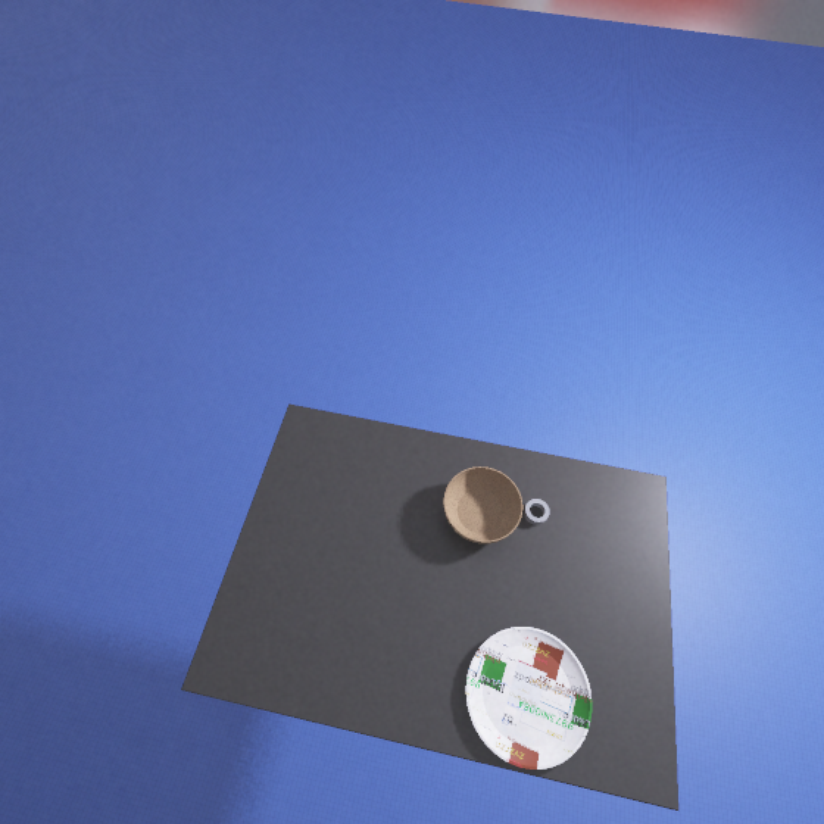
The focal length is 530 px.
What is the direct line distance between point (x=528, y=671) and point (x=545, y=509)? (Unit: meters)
roughly 0.31 m
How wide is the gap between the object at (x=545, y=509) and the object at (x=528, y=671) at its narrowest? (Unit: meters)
roughly 0.21 m
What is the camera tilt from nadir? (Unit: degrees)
roughly 30°
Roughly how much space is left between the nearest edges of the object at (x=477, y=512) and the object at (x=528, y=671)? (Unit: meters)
roughly 0.16 m
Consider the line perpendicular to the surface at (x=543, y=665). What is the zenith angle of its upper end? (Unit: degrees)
roughly 0°
